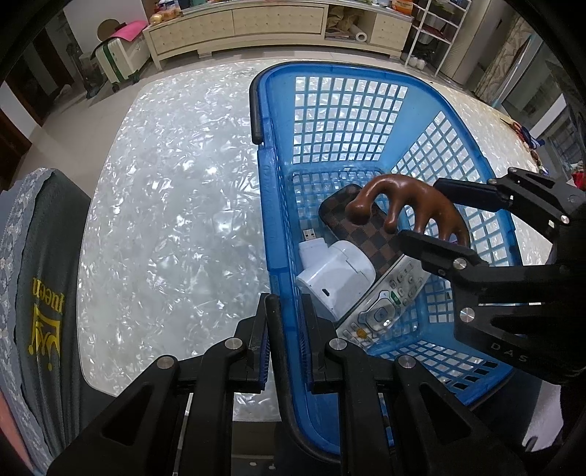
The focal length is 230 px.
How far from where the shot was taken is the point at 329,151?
23.7 cm

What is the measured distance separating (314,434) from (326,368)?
1.86 inches

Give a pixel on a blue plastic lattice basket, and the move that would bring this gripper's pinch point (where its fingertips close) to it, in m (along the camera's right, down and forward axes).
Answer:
[351, 121], offset (0.065, -0.158, 0.068)

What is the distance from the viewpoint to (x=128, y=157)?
0.880 feet

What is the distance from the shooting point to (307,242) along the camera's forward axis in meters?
0.221

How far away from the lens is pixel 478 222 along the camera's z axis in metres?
0.139

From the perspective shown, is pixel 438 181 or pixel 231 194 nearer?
pixel 438 181

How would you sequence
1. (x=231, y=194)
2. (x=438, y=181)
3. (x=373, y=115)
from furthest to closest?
(x=231, y=194) > (x=373, y=115) > (x=438, y=181)

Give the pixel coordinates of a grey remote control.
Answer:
(384,311)

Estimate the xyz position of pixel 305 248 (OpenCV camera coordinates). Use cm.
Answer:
(1.7, 0.6, 21.9)

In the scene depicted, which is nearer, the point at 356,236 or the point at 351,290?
the point at 351,290

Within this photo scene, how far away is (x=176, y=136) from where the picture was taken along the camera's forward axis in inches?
10.92

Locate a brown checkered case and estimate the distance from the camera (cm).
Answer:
(370, 231), 21.6 cm

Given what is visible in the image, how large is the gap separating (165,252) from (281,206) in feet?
0.607

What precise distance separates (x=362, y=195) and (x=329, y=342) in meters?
0.089

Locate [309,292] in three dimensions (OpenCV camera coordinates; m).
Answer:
(0.017, 0.040, 0.178)

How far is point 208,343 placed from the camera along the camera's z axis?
0.658ft

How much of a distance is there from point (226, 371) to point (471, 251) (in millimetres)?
119

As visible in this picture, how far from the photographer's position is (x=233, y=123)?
283mm

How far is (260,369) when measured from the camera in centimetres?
6.7

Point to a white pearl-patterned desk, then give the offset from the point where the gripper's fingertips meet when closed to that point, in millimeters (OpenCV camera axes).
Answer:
(164,220), offset (-147, -61, 108)
